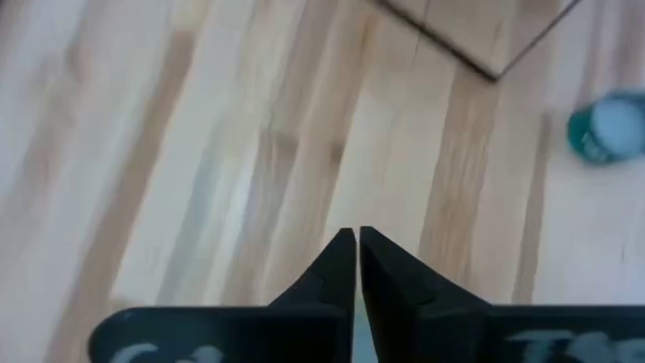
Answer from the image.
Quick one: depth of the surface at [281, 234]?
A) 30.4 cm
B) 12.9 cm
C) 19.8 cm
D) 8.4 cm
A)
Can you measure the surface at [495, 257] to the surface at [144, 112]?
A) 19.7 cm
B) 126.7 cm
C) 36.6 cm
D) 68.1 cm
C)
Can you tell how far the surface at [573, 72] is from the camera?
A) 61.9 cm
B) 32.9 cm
B)
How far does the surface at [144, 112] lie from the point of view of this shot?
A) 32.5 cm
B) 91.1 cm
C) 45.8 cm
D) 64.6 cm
A)
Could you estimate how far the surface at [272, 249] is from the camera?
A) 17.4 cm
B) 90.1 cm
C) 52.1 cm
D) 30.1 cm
D)
